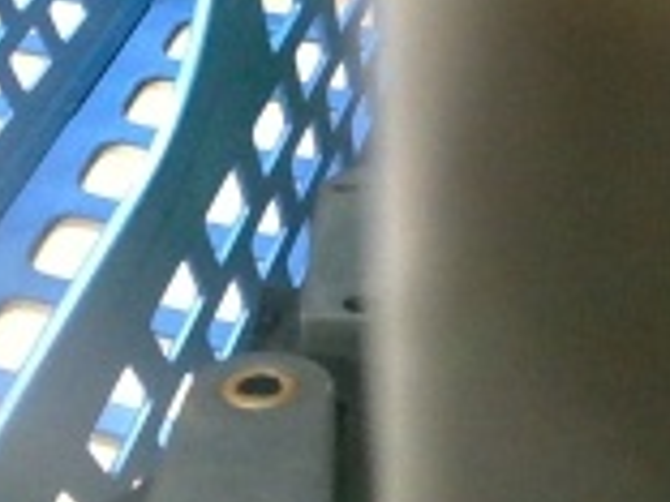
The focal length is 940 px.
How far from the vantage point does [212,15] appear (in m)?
0.124

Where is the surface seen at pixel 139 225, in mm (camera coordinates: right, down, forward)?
(-24, -3, 116)

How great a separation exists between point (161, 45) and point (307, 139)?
105 millimetres

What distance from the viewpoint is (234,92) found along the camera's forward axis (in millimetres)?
135

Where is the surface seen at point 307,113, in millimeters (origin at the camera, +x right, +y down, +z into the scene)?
(-5, -25, 170)

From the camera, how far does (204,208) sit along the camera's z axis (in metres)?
0.134

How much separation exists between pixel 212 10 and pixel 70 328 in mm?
50

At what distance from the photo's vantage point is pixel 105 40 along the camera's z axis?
0.833 ft

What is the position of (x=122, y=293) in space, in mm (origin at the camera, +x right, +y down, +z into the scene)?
(-23, 5, 104)

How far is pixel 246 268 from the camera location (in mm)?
159

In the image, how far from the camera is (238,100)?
0.138 metres

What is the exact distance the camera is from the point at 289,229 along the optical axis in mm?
177

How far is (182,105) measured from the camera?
4.78 inches

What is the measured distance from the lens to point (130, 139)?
9.52 inches
